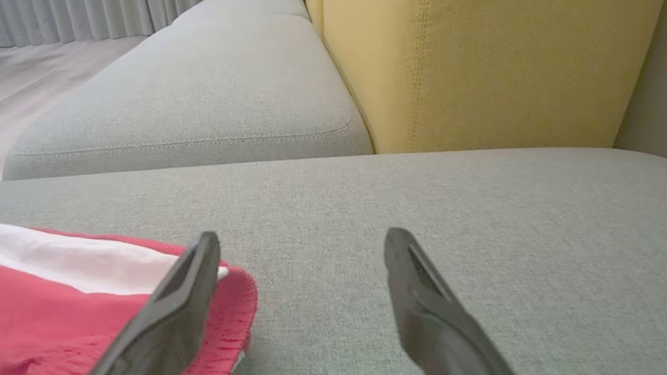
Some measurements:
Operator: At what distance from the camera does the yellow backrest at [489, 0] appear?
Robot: About 468 millimeters
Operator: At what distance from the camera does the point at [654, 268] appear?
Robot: About 264 millimeters
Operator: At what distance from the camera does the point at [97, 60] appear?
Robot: About 2654 millimeters
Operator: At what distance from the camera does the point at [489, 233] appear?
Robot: About 292 millimeters
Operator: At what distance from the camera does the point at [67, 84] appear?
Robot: About 2175 millimeters
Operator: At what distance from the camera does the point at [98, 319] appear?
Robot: About 184 millimeters
